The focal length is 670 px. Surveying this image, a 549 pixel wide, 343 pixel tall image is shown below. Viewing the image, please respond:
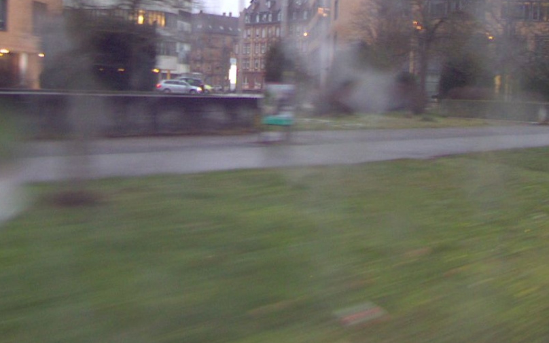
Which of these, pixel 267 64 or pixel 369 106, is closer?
pixel 267 64

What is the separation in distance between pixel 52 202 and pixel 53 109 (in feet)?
23.6

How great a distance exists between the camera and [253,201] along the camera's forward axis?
23.9ft

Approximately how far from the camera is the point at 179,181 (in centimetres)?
794

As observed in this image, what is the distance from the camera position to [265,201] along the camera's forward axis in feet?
23.9

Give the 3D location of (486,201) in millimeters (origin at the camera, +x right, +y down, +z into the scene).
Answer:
(2522, 328, 8489)

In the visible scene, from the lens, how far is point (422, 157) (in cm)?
1227

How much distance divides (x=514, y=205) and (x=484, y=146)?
762cm

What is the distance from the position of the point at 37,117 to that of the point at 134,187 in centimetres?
608

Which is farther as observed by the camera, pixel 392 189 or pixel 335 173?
pixel 335 173

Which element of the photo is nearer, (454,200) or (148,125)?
(454,200)

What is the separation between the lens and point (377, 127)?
20280 millimetres

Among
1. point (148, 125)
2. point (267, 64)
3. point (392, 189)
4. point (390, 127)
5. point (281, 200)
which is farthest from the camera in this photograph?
point (267, 64)

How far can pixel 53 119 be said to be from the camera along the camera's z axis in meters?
12.8

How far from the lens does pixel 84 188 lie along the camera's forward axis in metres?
6.20

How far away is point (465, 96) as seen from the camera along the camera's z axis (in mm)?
35006

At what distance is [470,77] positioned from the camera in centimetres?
3826

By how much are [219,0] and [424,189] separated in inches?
604

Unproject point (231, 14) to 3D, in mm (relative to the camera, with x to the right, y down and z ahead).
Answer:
(-1499, -5189, 22862)

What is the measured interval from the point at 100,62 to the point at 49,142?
434 inches

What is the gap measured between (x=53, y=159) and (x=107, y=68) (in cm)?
1384

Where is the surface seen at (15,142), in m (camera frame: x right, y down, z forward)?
(-4.50, -0.47, 11.36)

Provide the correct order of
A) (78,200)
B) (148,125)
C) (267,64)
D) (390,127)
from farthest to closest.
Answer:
(267,64), (390,127), (148,125), (78,200)
